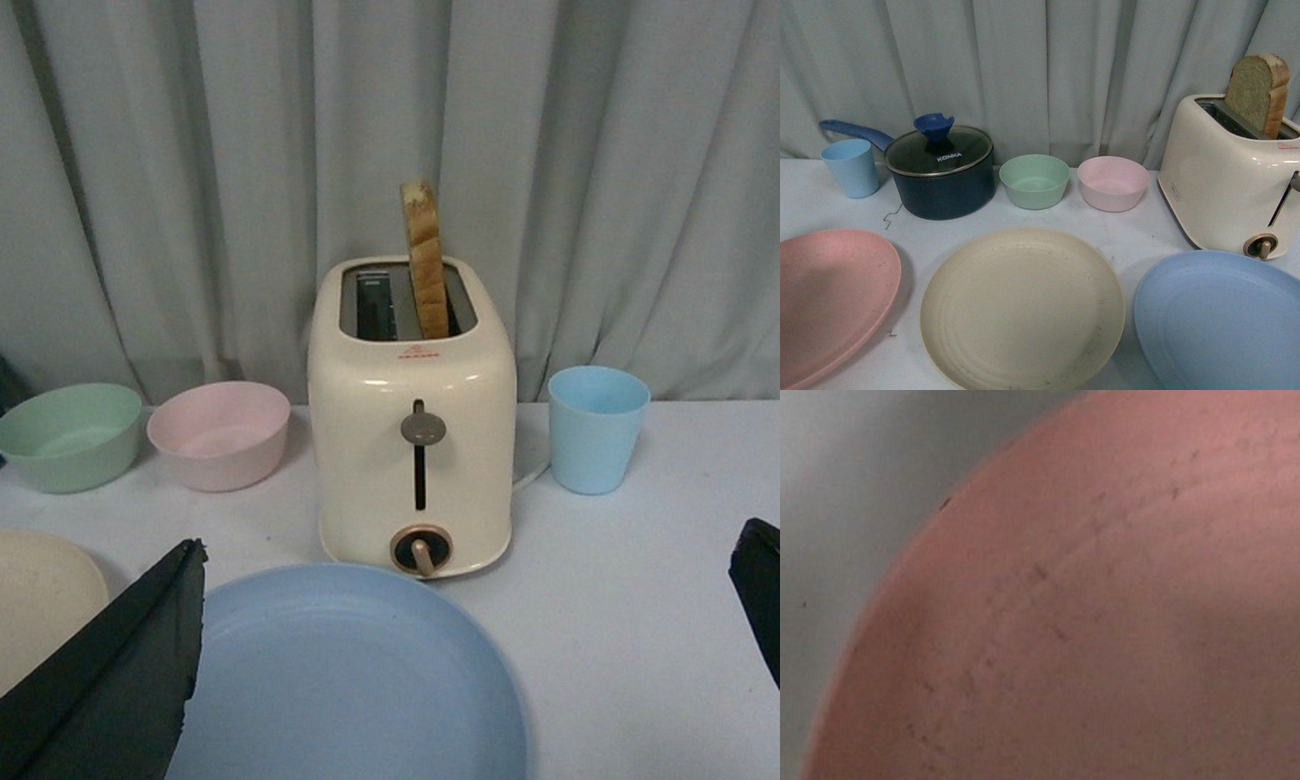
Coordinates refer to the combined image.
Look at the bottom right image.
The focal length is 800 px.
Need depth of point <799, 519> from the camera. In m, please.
0.190 m
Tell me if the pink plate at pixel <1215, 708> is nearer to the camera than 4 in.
nope
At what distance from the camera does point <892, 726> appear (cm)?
16.1 cm
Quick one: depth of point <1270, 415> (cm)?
18.4 cm
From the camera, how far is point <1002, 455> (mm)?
165 mm
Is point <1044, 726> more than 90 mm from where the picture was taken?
yep
